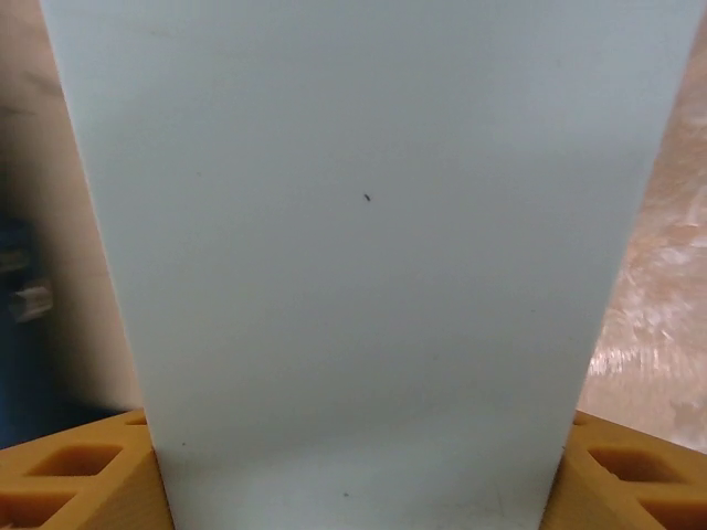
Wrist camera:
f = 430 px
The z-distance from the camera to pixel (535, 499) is 67 millimeters.
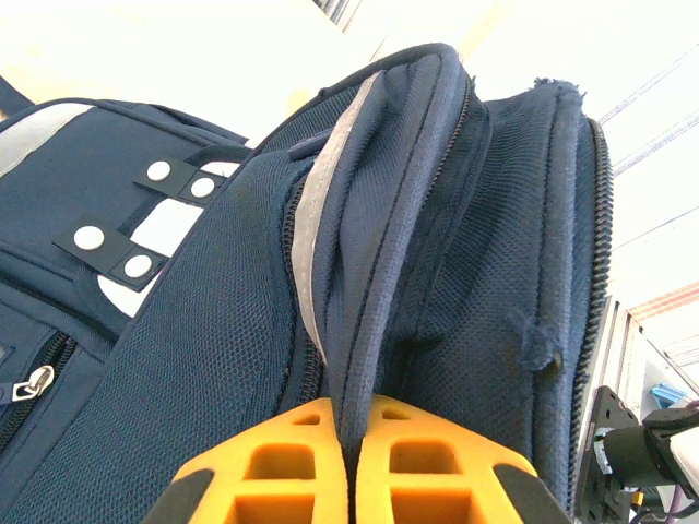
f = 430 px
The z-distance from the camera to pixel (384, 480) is 60 millimeters.
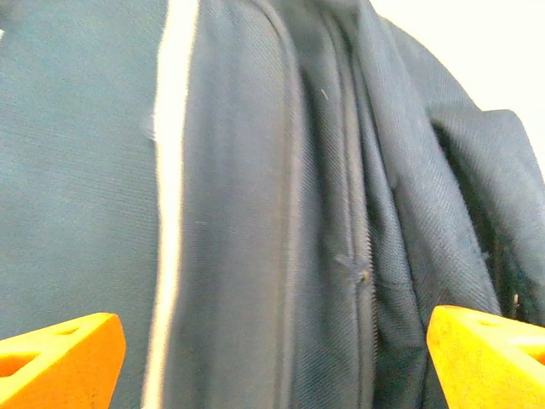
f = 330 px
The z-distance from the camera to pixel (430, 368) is 105 millimeters.
